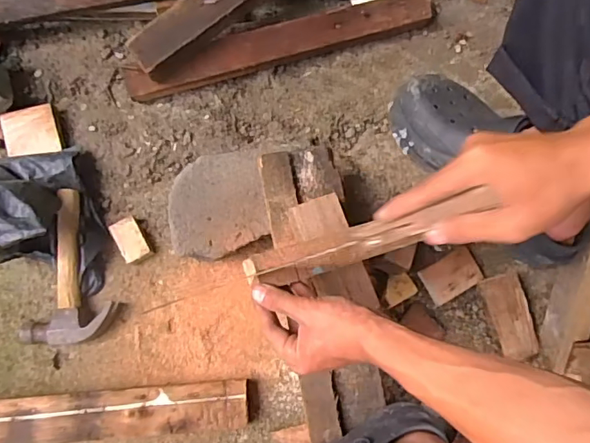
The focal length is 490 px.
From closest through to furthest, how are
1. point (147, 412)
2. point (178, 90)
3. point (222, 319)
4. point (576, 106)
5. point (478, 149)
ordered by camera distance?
1. point (478, 149)
2. point (576, 106)
3. point (147, 412)
4. point (222, 319)
5. point (178, 90)

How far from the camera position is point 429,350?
384mm

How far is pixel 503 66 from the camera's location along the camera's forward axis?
20.56 inches

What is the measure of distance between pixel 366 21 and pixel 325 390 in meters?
0.548

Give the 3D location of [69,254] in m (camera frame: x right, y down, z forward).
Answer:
(-0.308, 0.046, 0.691)

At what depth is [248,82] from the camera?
80.6 centimetres

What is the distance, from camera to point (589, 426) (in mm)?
275

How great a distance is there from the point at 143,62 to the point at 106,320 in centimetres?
36.4

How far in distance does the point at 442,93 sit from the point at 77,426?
59.9 cm

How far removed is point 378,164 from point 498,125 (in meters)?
0.245

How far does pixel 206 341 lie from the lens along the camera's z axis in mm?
684

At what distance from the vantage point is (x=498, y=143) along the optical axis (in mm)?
334

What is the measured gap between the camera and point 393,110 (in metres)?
0.586

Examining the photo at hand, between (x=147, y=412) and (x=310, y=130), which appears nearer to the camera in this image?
(x=147, y=412)

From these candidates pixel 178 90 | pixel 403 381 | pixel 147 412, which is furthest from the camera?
pixel 178 90

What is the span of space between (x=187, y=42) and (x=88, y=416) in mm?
516

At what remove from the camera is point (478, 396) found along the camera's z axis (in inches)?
13.09

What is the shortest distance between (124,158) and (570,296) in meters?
0.657

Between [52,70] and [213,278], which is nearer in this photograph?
[213,278]

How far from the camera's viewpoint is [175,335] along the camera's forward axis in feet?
2.288

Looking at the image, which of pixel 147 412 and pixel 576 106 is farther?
pixel 147 412

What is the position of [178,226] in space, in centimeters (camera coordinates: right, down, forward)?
(-15.3, 0.6, 65.6)

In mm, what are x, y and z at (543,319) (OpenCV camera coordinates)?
(360, 142, 698)
